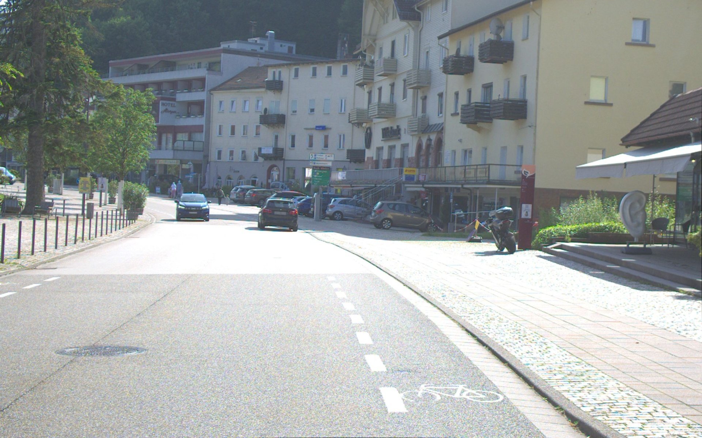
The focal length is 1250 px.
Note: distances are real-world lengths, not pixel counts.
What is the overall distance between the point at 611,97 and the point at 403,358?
55255mm

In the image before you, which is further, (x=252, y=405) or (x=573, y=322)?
(x=573, y=322)

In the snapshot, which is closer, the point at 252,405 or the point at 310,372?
the point at 252,405

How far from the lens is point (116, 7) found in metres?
55.8

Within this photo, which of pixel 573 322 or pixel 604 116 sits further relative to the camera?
pixel 604 116

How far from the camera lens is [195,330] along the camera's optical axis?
1412 centimetres

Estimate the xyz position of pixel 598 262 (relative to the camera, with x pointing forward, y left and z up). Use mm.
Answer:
(29675, -5916, -1137)

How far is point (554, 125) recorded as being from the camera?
64.3 meters

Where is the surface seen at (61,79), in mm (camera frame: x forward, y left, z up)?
(60107, 13777, 6465)

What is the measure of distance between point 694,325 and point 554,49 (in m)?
50.0

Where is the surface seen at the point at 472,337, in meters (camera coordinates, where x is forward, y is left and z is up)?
(13.84, -1.36, -1.35)

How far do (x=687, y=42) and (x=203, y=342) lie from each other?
56882mm

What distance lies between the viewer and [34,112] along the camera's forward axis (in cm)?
6105

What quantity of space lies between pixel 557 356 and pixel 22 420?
5.72 m

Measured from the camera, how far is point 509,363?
11.8m

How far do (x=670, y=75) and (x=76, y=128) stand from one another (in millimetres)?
30591

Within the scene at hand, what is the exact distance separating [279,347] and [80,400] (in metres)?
3.56

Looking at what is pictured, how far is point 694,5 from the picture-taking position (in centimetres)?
6569

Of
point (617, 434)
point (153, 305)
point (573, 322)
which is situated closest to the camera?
point (617, 434)

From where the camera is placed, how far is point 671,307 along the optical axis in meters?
18.4

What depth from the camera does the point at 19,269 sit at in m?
25.7

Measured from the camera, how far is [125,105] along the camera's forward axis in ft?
228

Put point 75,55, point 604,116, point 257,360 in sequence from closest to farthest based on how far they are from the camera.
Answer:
point 257,360 → point 75,55 → point 604,116
